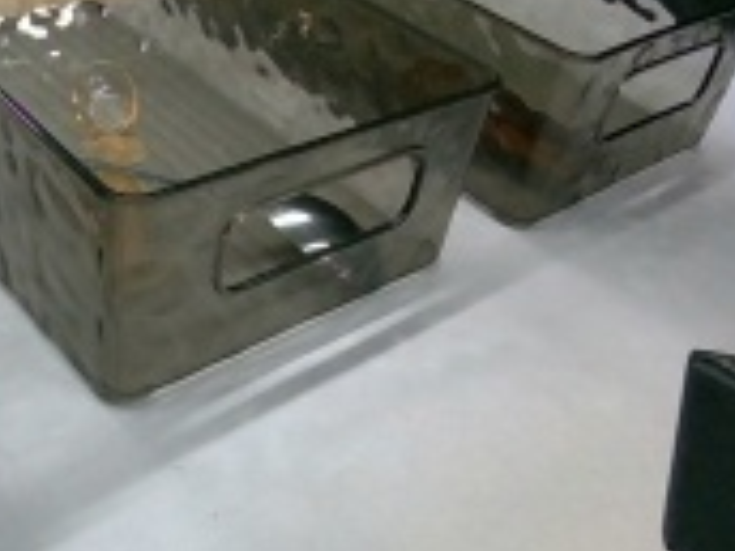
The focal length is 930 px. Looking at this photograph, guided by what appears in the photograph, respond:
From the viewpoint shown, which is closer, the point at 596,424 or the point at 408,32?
the point at 596,424

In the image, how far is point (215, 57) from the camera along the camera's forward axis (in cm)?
42.6

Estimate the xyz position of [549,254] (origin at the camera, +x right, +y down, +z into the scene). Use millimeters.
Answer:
(71, -8, 383)

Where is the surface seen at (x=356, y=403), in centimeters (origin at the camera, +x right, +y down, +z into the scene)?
(-0.4, 4.1, 29.4)

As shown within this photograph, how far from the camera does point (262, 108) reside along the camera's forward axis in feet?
1.36

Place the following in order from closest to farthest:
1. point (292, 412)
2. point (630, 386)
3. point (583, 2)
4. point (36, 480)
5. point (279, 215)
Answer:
point (36, 480), point (292, 412), point (630, 386), point (279, 215), point (583, 2)

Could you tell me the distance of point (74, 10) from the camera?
0.47 m

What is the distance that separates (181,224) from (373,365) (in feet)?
0.31

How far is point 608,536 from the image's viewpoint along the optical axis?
27.2 cm

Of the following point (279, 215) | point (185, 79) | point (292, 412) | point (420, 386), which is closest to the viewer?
point (292, 412)

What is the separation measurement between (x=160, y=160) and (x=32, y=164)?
0.13 meters

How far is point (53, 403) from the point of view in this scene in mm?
266

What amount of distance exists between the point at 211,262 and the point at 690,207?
25.5 centimetres

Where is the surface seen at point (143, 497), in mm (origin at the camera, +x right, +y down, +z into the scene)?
(-62, 61, 247)

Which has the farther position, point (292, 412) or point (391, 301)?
point (391, 301)

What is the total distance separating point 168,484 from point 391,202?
0.479ft

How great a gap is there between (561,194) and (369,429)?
158 mm

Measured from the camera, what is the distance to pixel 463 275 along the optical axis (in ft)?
1.18

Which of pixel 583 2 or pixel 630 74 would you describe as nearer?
pixel 630 74

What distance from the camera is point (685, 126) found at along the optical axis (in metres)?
0.45

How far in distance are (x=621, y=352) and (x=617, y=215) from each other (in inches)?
3.65

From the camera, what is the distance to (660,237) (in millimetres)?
408

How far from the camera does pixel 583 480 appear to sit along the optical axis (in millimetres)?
287
